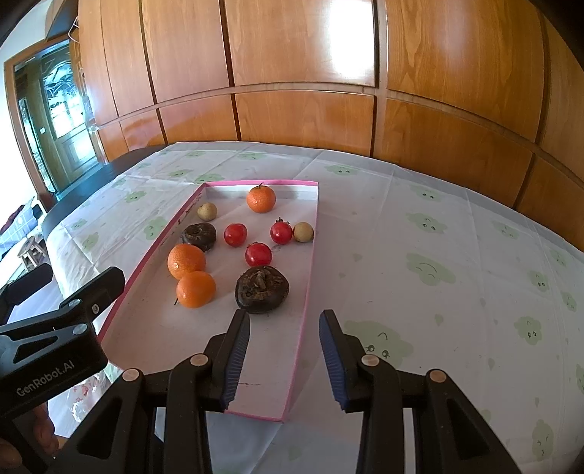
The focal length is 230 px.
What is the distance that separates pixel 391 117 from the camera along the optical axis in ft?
1.377

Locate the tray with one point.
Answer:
(303,315)

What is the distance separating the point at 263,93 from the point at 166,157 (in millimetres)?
335

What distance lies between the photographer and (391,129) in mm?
437

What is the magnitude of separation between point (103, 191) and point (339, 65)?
2.246 feet

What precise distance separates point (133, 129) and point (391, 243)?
111.8 centimetres

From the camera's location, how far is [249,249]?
0.787 ft

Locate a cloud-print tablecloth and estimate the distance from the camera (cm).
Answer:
[422,254], 26.3 cm

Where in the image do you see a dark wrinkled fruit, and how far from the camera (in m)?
[261,288], 0.198 m

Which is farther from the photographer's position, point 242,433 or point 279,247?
point 279,247

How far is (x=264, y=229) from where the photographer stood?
296mm

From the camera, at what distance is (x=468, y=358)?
15.5cm

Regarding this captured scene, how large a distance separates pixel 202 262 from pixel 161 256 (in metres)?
0.078

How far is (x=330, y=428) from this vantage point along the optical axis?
0.128 metres

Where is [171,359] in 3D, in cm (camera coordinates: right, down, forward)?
(-10.8, 10.8, 16.7)

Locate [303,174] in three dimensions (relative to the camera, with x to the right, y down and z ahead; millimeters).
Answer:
(22, -117, 420)

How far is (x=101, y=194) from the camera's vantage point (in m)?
0.486

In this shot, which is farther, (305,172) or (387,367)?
(305,172)

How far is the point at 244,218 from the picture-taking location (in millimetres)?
317

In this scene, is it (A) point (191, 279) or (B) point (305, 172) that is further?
(B) point (305, 172)
